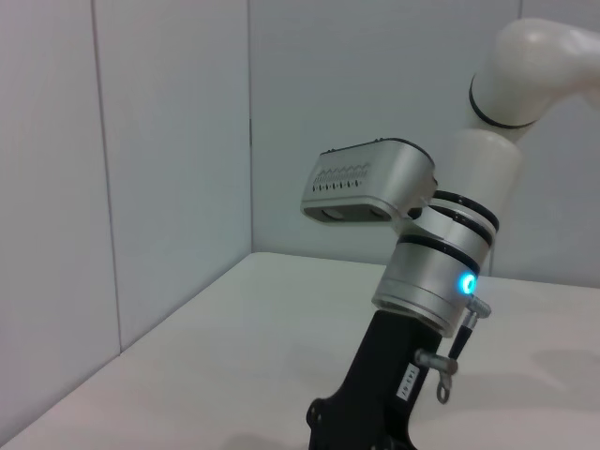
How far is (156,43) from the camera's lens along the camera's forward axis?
0.646 metres

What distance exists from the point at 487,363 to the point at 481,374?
28mm

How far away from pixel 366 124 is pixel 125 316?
18.36 inches

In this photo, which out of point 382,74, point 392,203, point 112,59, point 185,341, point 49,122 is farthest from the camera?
point 382,74

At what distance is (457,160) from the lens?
16.33 inches

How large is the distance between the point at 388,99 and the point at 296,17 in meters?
0.188

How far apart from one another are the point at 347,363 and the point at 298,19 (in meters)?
0.527

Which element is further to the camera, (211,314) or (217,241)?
(217,241)

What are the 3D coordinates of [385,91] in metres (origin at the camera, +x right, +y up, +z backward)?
(0.138, 0.206, -0.864)

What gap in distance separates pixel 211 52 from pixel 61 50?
0.983 ft

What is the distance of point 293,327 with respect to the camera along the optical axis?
71.4 cm

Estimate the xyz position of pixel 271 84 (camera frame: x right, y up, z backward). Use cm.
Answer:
(-3.6, 22.8, -91.3)

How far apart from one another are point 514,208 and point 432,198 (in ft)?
1.666

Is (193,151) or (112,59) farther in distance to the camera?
(193,151)

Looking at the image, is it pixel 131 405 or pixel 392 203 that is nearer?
pixel 392 203

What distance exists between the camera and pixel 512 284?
86.2 centimetres

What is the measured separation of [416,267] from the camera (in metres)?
0.391

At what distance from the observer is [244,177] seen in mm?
937

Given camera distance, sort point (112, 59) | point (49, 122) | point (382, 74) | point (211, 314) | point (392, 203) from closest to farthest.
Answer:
point (392, 203) < point (49, 122) < point (112, 59) < point (211, 314) < point (382, 74)

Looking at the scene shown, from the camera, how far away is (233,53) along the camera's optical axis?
850mm

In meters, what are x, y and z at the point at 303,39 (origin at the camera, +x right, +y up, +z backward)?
(0.014, 0.288, -0.878)

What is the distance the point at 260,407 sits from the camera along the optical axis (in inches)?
21.58

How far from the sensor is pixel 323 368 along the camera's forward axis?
0.619m
